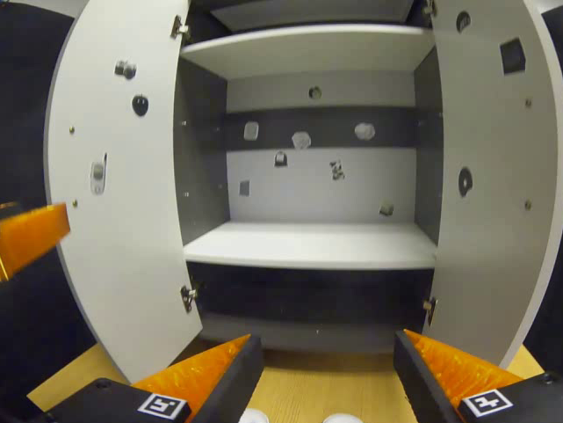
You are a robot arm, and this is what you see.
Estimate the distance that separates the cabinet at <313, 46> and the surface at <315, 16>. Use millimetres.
234 millimeters
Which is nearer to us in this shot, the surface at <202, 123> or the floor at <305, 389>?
the floor at <305, 389>
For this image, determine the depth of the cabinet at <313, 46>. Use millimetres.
433 millimeters
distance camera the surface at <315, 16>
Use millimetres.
539 millimeters
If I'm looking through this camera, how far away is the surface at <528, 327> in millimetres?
142 millimeters
